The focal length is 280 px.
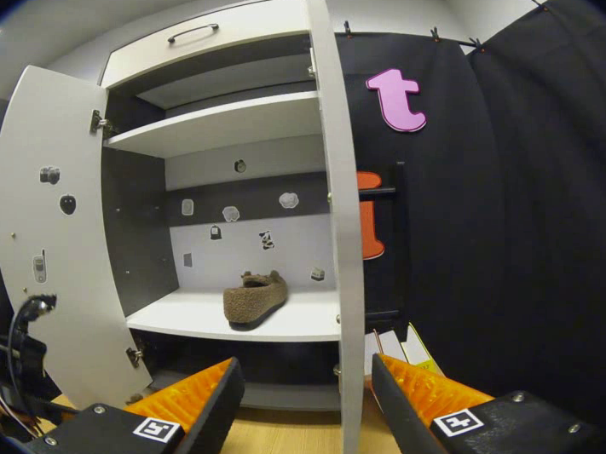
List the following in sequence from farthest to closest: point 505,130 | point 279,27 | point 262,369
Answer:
point 505,130
point 262,369
point 279,27

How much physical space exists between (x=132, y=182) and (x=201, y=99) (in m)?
0.333

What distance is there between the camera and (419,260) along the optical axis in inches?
32.64

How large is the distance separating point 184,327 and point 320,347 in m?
0.400

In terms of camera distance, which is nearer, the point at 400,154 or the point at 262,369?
the point at 262,369

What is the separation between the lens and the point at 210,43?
1.269ft

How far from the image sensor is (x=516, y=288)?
0.744m

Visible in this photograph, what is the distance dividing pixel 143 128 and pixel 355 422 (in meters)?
0.622

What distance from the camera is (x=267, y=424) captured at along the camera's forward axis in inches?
20.28

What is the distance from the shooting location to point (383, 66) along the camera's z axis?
80.1 cm

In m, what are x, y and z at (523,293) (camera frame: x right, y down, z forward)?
(0.800, 0.267, 0.718)

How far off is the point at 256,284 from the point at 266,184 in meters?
0.304

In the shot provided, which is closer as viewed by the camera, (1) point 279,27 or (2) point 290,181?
(1) point 279,27

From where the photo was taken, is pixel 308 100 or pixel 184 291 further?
pixel 184 291

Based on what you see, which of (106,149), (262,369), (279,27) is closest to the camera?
(279,27)

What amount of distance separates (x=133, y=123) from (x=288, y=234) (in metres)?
0.535

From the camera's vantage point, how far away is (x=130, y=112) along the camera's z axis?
530 millimetres

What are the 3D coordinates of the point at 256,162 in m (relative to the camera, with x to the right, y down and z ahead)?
(-0.125, -0.197, 0.704)

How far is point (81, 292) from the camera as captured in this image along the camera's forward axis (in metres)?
0.367

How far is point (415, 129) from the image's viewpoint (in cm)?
80.9

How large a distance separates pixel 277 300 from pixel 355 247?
0.437 metres

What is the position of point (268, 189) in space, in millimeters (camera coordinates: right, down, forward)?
(-90, -112, 706)

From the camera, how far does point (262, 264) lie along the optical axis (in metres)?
0.727
